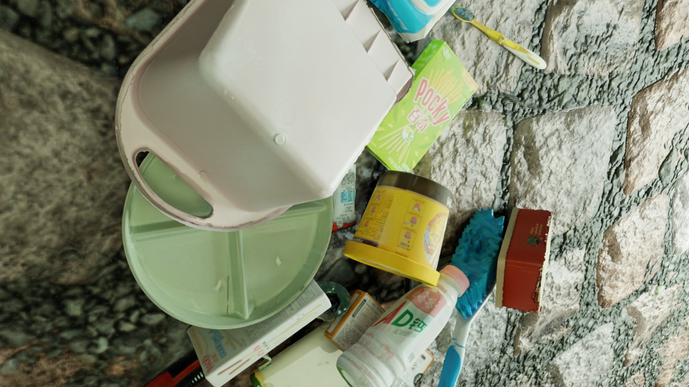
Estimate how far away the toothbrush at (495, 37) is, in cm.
63.9
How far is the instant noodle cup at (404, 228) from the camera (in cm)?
60.5
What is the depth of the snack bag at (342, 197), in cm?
60.6
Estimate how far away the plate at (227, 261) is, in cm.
52.3
